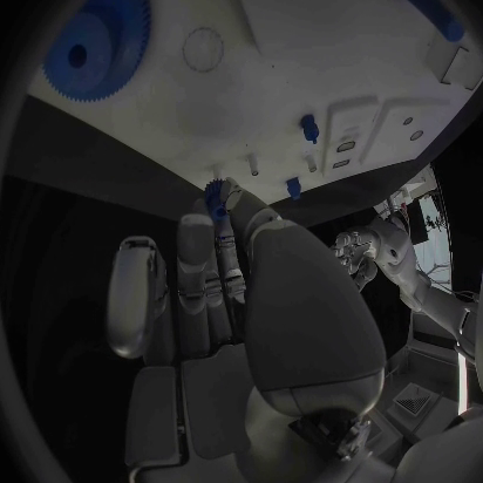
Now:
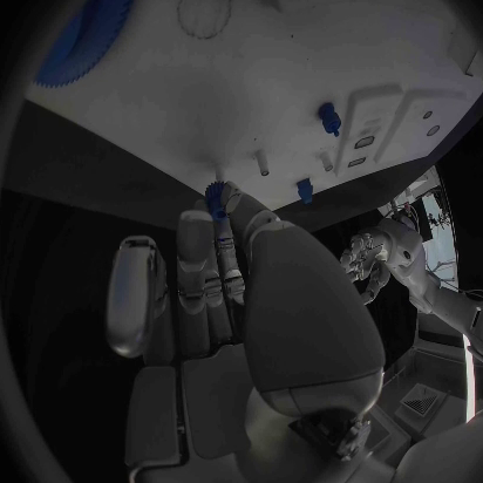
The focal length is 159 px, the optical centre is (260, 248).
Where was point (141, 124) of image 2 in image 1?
[152, 132]
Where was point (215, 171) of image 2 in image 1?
[212, 171]
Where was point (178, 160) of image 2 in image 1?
[181, 160]
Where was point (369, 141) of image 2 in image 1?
[351, 145]
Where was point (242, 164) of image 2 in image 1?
[235, 165]
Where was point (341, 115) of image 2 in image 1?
[321, 125]
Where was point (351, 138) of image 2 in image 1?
[332, 144]
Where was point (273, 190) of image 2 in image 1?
[265, 188]
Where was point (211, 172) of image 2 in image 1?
[209, 172]
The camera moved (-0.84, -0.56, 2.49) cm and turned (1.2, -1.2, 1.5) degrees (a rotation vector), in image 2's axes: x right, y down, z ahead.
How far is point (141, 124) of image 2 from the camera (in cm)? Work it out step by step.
In image 1: (152, 132)
Lens distortion: too large to triangulate
Estimated depth ≈ 7.0 cm
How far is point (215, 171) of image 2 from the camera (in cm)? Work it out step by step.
In image 1: (212, 171)
Lens distortion: too large to triangulate
Estimated depth ≈ 14.2 cm
